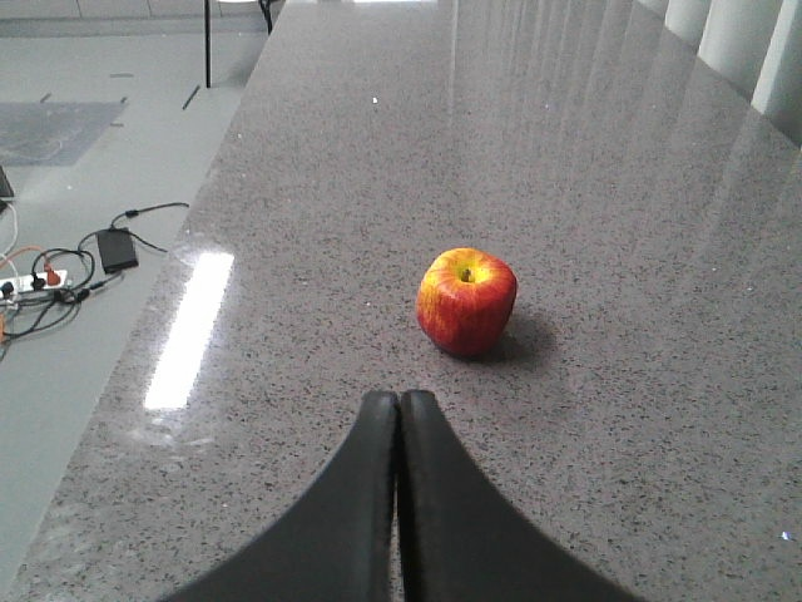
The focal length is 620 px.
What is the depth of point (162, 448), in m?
0.40
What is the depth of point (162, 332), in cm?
47.9
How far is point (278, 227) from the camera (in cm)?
59.1
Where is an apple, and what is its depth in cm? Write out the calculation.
Location: (469, 287)
Opposite edges: (445, 349), (483, 253)
Size in pixels = √((483 − 445)² + (349 − 253)²) = 103 px
True size ≈ 7.4 cm
Distance = focal length × true size / size in pixels = 620 × 7.4 / 103 = 44.5 cm
